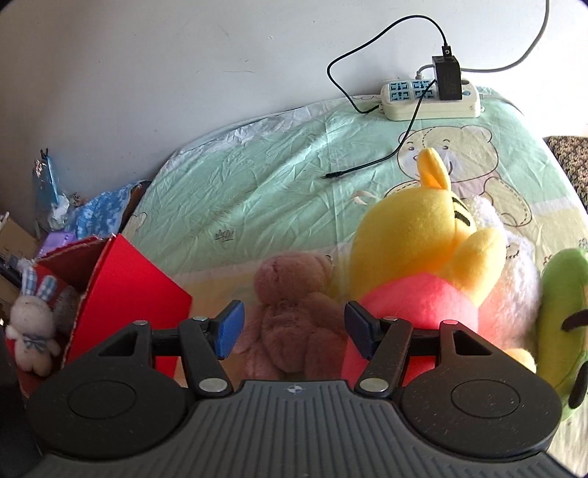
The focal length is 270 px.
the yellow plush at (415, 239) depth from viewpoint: 14 cm
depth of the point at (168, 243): 39 cm
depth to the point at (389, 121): 39 cm
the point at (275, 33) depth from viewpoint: 39 cm
